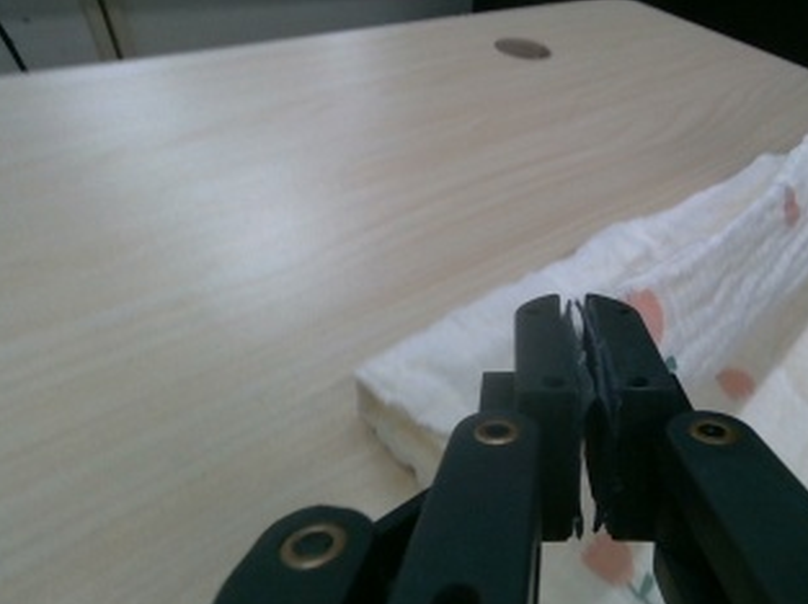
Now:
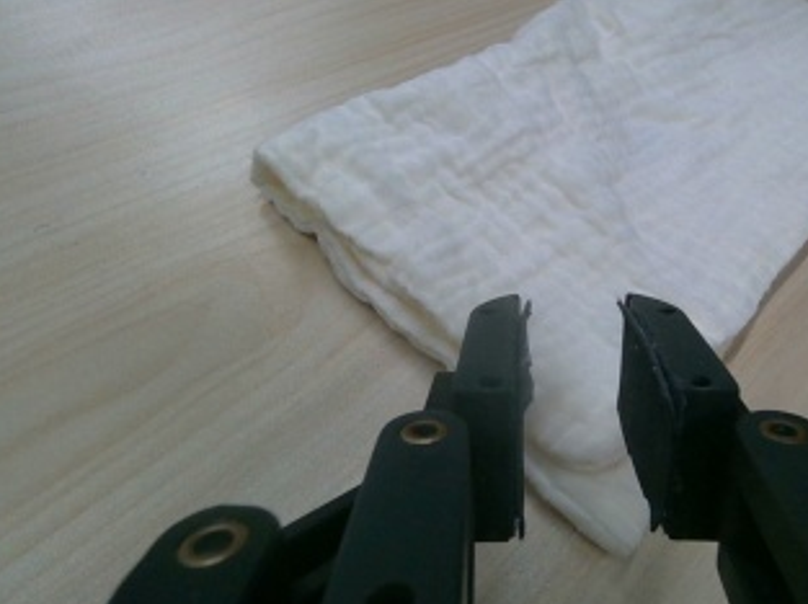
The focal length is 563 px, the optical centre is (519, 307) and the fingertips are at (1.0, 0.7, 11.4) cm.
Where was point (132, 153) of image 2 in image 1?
[252, 381]
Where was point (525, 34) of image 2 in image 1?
[581, 252]
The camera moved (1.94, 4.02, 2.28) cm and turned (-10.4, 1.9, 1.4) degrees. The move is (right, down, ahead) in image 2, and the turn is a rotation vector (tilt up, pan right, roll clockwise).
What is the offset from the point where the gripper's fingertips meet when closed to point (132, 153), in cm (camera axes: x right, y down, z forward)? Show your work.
In image 1: (252, 381)
Lens distortion: small
Without the rotation = (252, 381) rotated by (10.4, -1.9, -1.4) degrees = (232, 286)
Disparity in y = 286 − 153 = 133 px
Pixels from centre = 286 − 307 = -21 px
Depth = (focal length × move down − pixels from centre × move ahead) / disparity = (563 × 4.02 − (-21) × 2.28) / 133 = (2263.26 − (-47.88)) / 133 = 2311.14 / 133 = 17.4 cm
Right of the camera = (x − centre x) × depth / focal length = (132 − 519) × 17.4 / 563 = -12.0 cm
Down from the camera = (y − centre y) × depth / focal length = (153 − 307) × 17.4 / 563 = -4.8 cm
Offset = (right, down, depth) − fingertips = (-12.0, -4.8, 17.4) − (1.0, 0.7, 11.4) = (-13.0, -5.5, 6.0) cm
Between the fingers? no
